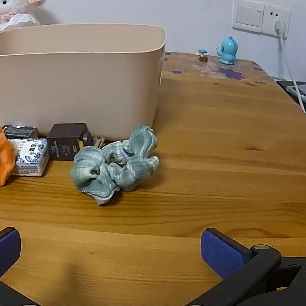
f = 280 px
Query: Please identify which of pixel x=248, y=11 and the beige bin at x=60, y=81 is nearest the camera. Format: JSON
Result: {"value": "beige bin at x=60, y=81"}
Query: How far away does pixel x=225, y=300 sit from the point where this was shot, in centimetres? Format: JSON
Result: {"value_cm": 6.3}
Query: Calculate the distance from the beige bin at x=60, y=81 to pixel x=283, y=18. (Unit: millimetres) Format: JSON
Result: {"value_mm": 689}
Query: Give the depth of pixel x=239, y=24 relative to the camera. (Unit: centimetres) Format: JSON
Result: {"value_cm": 70.1}
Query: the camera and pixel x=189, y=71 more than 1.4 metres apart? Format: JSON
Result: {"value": false}
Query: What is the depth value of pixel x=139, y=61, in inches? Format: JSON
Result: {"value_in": 11.2}
